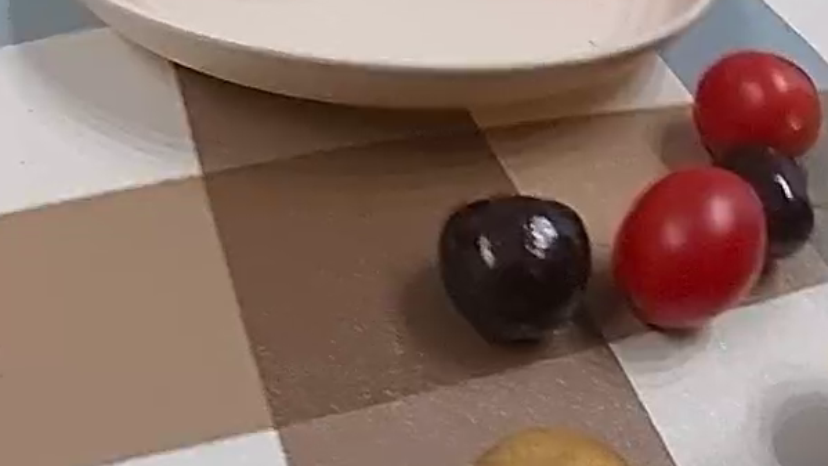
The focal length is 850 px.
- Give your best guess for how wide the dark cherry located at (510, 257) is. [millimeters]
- 34 mm
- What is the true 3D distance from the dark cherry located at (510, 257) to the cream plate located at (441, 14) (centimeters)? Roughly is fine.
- 13 cm
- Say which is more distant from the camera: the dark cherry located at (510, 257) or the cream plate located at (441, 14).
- the cream plate
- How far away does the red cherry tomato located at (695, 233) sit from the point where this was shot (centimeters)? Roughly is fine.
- 18 cm
